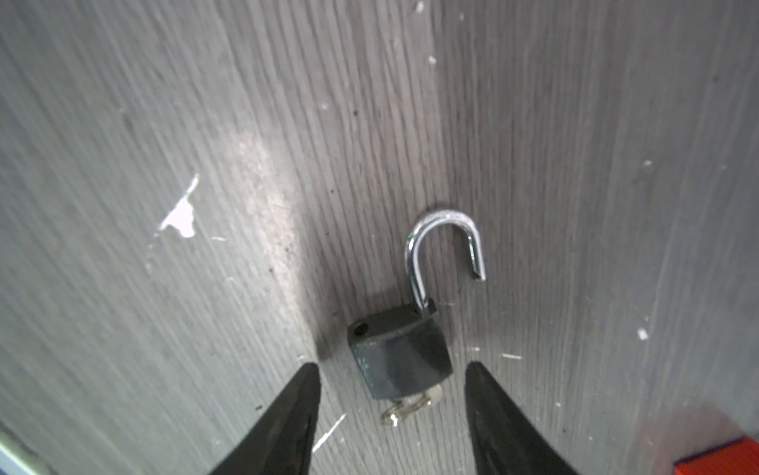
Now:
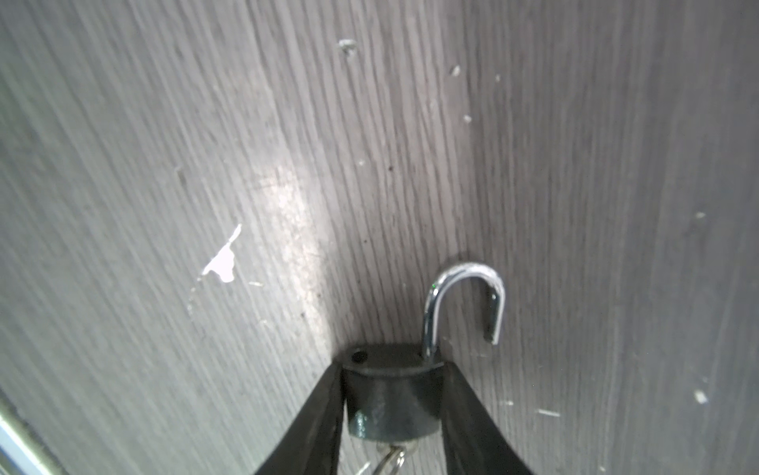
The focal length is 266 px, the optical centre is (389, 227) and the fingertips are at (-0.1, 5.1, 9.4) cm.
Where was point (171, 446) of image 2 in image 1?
[140, 411]
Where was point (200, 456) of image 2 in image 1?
[172, 420]
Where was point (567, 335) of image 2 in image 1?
[528, 281]
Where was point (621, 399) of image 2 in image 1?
[575, 339]
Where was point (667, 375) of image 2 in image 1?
[615, 316]
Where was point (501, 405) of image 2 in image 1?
[469, 351]
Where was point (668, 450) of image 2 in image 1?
[614, 383]
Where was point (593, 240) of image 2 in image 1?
[553, 187]
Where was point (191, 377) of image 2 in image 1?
[156, 340]
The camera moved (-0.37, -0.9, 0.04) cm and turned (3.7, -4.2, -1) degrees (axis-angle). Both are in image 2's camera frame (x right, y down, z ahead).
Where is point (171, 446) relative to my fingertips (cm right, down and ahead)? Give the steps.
Match in image 1: (140, 411)
Lens distortion: small, but non-square pixels can throw off triangulation
Depth ≈ 10.8 cm
Right of the camera ≈ -8.9 cm
Down from the camera ≈ 8.3 cm
Offset = (right, down, depth) − fingertips = (-8.9, 8.3, 10.8) − (-0.1, 5.1, 9.4) = (-8.8, 3.2, 1.4) cm
Between the fingers? no
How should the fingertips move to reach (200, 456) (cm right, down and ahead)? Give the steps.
Match in image 1: (172, 420)
Lens distortion: small
Corrected for the turn = (172, 420) rotated by (-3.7, 4.2, 1) degrees = (190, 432)
Parallax in y = 432 − 456 = -24 px
Pixels from centre = 432 − 227 = 205 px
Depth = (focal length × move down − pixels from centre × move ahead) ÷ parallax = (266 × (-0.9) − 205 × 0.04) ÷ (-24) = (-239.4 − 8.2) ÷ (-24) = -247.6 ÷ (-24) = 10.3 cm
Right of the camera ≈ -7.4 cm
Down from the camera ≈ 8.3 cm
Offset = (right, down, depth) − fingertips = (-7.4, 8.3, 10.3) − (-0.1, 5.1, 9.4) = (-7.3, 3.2, 0.9) cm
Between the fingers? no
